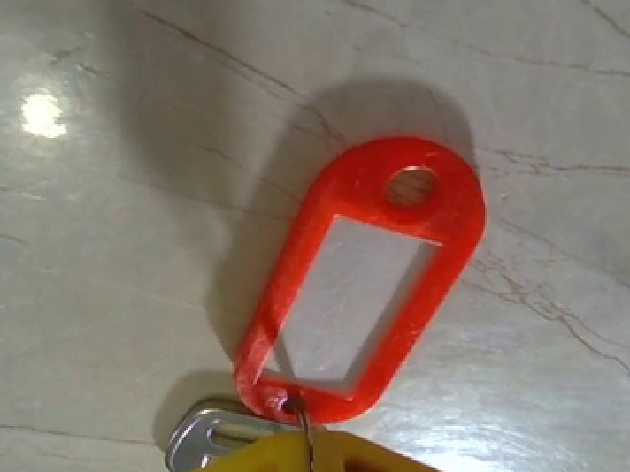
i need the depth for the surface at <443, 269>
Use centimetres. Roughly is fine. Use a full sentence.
Relative to the camera, the surface at <443, 269> sits at a depth of 9 centimetres.
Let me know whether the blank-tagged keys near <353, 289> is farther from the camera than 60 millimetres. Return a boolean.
True
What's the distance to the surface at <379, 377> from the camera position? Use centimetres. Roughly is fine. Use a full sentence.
Measured from the camera, the surface at <379, 377> is 10 centimetres away.
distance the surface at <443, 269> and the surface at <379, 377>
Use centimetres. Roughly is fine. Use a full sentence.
distance from the surface at <443, 269> to the surface at <379, 377> is roughly 2 centimetres
